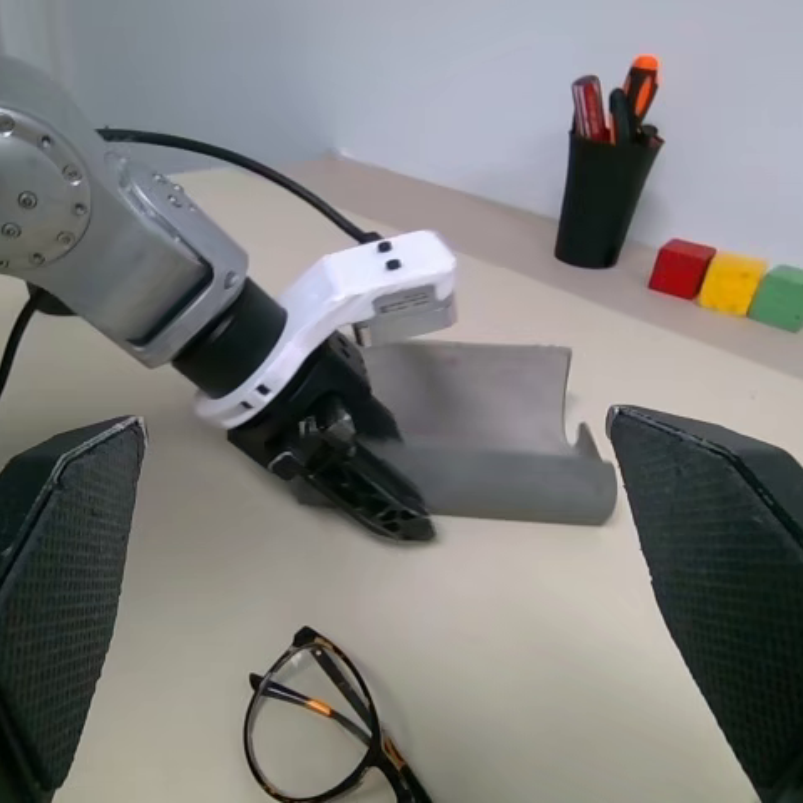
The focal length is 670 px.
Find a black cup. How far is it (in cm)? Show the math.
Pixel: (591, 184)
Endpoints: (598, 267), (615, 146)
Apparent span = sqrt((615 - 598)^2 + (267 - 146)^2) = 122 px
Actual span ≈ 11.2 cm
Distance from the camera = focal length * actual span / apparent span = 670 * 11.2 / 122 = 61.5 cm
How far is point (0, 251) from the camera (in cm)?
21.6
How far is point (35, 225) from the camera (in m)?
0.211
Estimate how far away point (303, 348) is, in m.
0.263
